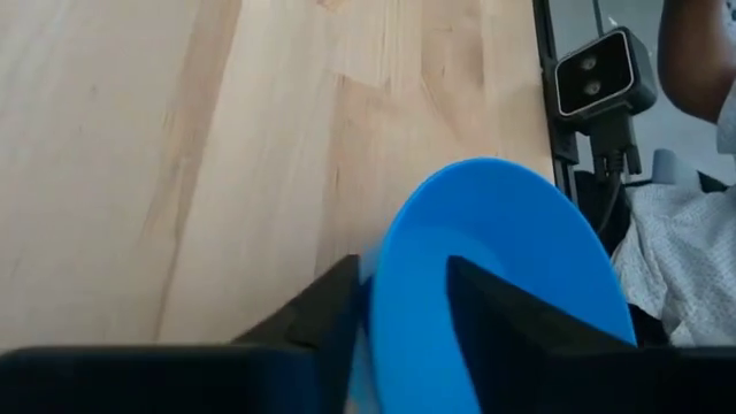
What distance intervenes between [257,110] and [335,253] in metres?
0.062

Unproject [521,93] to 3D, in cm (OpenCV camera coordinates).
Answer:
(9.6, -7.5, 23.6)

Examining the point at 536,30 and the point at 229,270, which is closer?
the point at 229,270

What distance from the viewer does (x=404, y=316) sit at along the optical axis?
14.4 cm

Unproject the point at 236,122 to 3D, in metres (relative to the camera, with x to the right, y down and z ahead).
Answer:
(-0.049, -0.032, 0.136)

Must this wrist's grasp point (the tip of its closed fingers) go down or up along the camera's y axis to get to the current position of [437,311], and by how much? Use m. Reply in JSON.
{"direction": "down", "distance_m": 0.023}

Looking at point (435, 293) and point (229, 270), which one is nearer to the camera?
point (229, 270)

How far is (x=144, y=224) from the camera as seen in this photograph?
0.112 meters

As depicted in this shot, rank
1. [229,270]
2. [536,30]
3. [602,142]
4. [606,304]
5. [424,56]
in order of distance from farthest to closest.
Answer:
[536,30] > [602,142] > [424,56] > [606,304] > [229,270]

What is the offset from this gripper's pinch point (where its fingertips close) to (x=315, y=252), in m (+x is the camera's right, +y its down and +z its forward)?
(-0.031, -0.004, 0.028)

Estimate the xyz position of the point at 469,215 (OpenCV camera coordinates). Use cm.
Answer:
(4.3, 0.2, 16.1)

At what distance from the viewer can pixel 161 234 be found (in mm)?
114

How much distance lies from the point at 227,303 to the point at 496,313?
0.275ft

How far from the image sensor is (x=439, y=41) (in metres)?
0.209

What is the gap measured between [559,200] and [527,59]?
143mm

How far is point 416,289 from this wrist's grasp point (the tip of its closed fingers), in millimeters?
44

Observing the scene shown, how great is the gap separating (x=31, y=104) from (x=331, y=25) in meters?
0.117

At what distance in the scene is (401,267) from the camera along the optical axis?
0.147 metres

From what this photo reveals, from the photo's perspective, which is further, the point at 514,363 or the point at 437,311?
the point at 437,311

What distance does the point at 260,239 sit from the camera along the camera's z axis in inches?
5.06

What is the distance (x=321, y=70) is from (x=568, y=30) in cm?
23.6

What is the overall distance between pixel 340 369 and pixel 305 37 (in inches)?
5.50

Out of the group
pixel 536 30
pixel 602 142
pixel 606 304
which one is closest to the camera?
pixel 606 304

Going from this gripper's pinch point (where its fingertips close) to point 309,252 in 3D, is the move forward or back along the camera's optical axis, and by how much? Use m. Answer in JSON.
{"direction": "forward", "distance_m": 0.027}

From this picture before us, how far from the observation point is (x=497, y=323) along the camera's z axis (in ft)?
0.237

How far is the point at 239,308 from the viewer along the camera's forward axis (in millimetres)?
119

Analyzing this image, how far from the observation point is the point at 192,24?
0.138 meters
